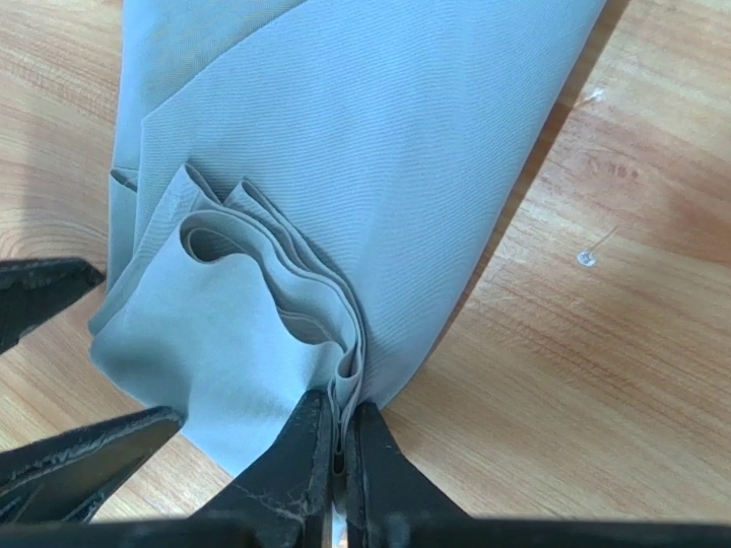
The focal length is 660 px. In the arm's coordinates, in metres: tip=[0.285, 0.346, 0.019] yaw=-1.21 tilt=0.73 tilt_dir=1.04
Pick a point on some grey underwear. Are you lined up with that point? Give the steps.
Grey underwear: at (380, 146)
Spot straight below the gripper: (357, 407)
Gap right in the image ~ 0.011 m
Gap up in the image ~ 0.059 m
Image right, in the arm's axes = (cos(yaw), sin(yaw)) = (cos(-1.21), sin(-1.21)) = (0.353, -0.936)
Image up, in the arm's axes = (-sin(yaw), cos(yaw)) = (0.936, 0.353)
Move = gap right * image right + gap up * image up = 0.011 * (0.353, -0.936) + 0.059 * (0.936, 0.353) = (0.059, 0.011) m
Target = tip + move = (0.285, 0.346) + (0.059, 0.011) = (0.344, 0.357) m
Length of the move = sqrt(0.059**2 + 0.011**2) = 0.060 m
Lined up (within 0.02 m)? 0.060 >= 0.02, so no
